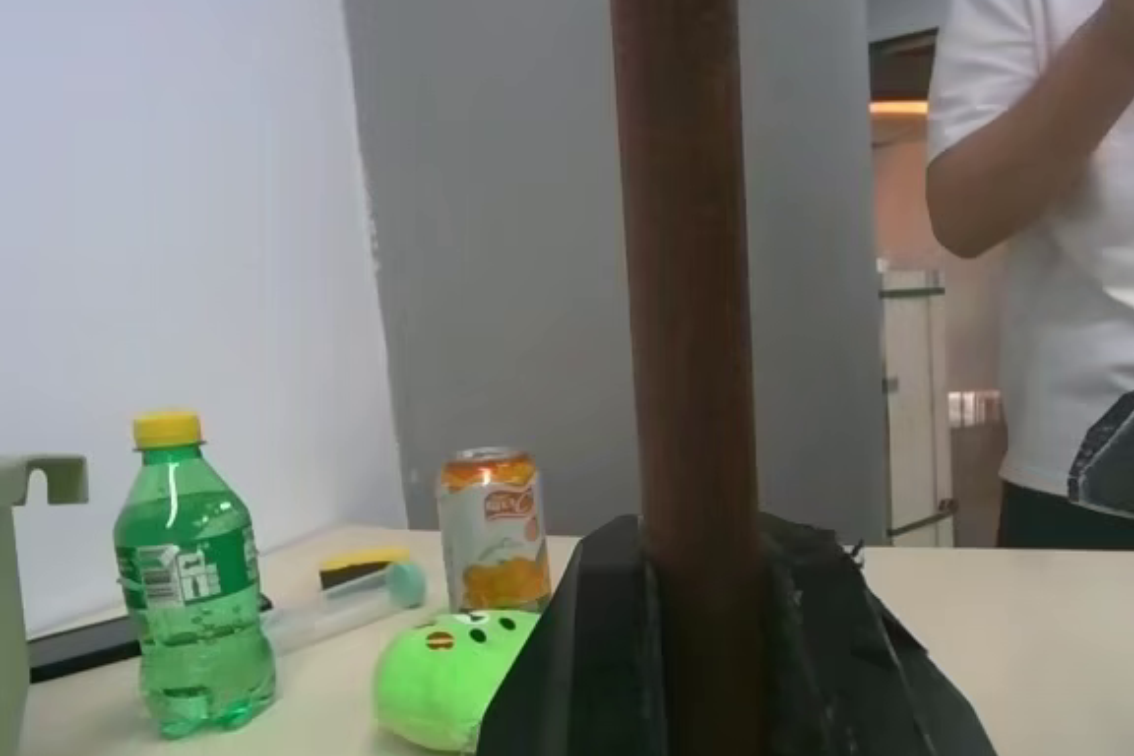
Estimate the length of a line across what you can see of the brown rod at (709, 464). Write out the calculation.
Physical size: about 1.1 cm
Opposite edges: (640, 469), (754, 462)
Size in the image = sqrt((754 - 640)^2 + (469 - 462)^2) = 114 px
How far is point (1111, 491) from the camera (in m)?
0.155
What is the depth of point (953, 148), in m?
0.693
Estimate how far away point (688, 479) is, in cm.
7.3
